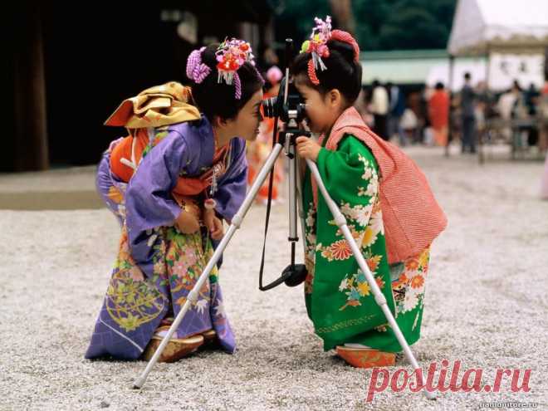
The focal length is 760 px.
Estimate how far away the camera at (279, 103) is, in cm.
253.1
